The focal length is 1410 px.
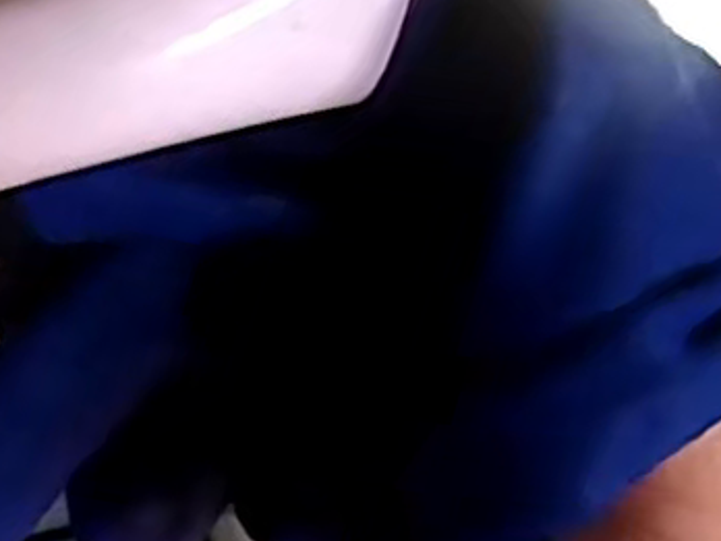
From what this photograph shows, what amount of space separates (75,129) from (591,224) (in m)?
0.054

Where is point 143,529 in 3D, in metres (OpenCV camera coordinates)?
(-0.038, 0.045, 0.241)

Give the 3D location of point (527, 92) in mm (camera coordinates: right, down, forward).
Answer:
(16, -18, 149)

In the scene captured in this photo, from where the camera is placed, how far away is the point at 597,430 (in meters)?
0.152

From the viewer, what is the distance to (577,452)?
0.501 feet

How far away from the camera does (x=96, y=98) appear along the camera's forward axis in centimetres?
14.6

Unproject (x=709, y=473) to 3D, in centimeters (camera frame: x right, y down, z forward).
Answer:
(3.9, 2.3, 16.7)

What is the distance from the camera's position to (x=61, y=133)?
0.146 metres

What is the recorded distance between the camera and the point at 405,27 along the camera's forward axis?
15.9 centimetres

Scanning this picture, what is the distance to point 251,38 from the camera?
0.153 meters

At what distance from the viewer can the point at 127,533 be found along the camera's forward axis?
0.244 m

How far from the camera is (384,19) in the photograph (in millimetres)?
157

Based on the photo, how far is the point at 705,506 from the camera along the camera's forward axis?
167 millimetres

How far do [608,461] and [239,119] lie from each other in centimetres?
5.4
